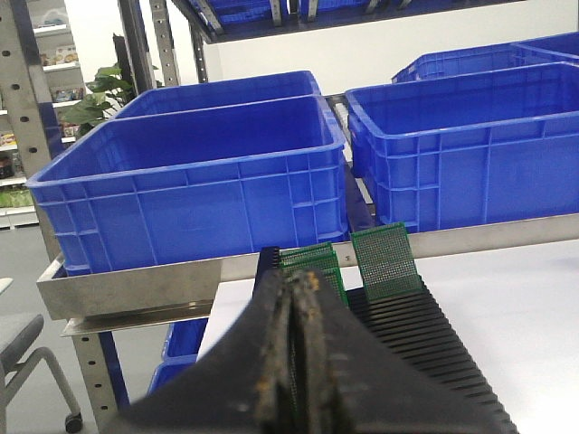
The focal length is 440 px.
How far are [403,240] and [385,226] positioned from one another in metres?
0.02

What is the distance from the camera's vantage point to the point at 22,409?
163.7 cm

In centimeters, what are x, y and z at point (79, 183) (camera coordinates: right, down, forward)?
(-26.8, -1.6, 56.7)

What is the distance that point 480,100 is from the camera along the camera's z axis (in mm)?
858

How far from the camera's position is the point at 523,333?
44.0 cm

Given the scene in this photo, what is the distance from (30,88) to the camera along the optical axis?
0.69m

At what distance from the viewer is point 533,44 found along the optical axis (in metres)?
1.13

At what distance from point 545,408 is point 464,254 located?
287mm

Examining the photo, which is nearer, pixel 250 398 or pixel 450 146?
pixel 250 398

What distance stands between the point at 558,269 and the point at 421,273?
0.527ft

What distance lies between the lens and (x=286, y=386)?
0.262 feet

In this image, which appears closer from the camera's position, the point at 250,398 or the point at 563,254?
the point at 250,398

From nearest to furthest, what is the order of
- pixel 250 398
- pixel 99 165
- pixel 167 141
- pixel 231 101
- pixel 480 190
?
pixel 250 398 < pixel 480 190 < pixel 99 165 < pixel 167 141 < pixel 231 101

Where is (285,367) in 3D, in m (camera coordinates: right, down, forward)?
(-0.001, 0.032, 0.083)

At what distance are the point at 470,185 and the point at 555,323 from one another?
0.696ft

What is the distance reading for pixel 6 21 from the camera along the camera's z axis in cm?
66.2

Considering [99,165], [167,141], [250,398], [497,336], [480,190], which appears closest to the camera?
[250,398]

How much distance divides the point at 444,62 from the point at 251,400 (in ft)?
6.36

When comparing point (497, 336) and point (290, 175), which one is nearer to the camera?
point (497, 336)

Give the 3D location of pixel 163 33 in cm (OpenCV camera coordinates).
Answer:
(-44.8, -57.6, 157.8)

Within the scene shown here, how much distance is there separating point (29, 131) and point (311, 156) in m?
0.46

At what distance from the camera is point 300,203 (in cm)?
60.2

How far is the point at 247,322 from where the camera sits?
0.09 metres
